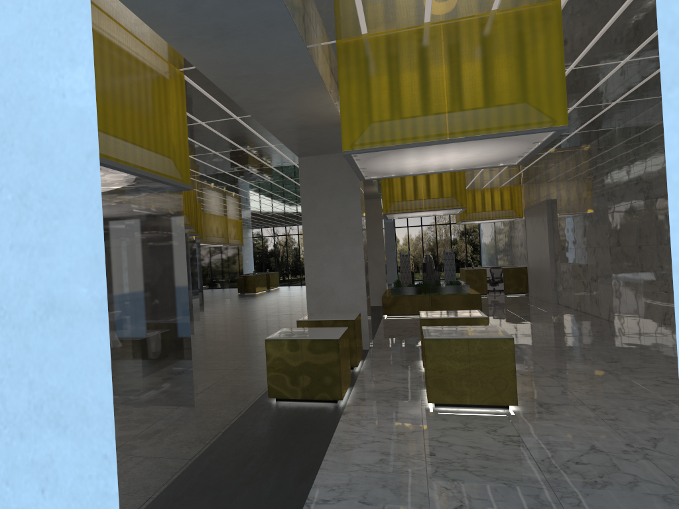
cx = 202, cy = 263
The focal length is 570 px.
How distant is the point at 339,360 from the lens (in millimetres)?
9548

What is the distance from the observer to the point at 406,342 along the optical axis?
1602 cm

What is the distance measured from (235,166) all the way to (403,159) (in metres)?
10.4

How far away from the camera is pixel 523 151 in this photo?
31.6 feet

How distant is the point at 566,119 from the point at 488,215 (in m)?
25.5

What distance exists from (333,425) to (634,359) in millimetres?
8084

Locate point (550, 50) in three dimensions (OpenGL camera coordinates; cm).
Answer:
(487, 297, -791)

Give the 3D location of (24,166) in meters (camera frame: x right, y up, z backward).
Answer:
(-0.29, 0.16, -0.92)

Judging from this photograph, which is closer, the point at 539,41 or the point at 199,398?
the point at 539,41

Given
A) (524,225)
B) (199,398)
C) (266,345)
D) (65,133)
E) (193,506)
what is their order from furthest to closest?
1. (524,225)
2. (199,398)
3. (266,345)
4. (193,506)
5. (65,133)

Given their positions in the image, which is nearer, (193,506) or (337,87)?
(193,506)

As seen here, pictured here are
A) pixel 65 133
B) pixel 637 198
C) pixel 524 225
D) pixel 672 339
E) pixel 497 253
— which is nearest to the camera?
pixel 65 133

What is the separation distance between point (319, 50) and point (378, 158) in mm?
2053

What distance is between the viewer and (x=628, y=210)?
53.1 feet

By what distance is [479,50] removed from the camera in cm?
821

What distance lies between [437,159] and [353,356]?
463cm

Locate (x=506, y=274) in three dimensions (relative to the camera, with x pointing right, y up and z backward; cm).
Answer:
(1642, -63, -3055)

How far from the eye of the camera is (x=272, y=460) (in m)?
7.12

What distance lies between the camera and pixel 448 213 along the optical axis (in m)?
24.3

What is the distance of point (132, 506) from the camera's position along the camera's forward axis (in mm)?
5984

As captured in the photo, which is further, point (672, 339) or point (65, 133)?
point (672, 339)

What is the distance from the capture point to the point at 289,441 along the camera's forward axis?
7836 mm

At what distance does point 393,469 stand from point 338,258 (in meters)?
9.33
